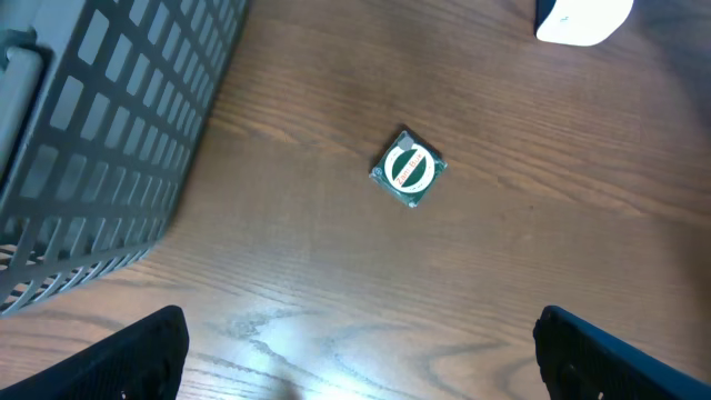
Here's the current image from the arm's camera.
How far away does the green ointment box sit from the point where this was shot? A rough figure will do. Tell me briefly. About 404 mm.
Does the green ointment box measure wider than 42 mm across? Reply YES or NO. YES
